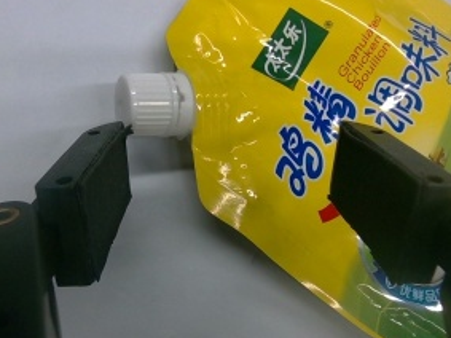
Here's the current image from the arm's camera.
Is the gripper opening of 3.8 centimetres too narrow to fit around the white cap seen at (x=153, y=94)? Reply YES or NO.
NO.
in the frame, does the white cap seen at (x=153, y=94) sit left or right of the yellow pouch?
left
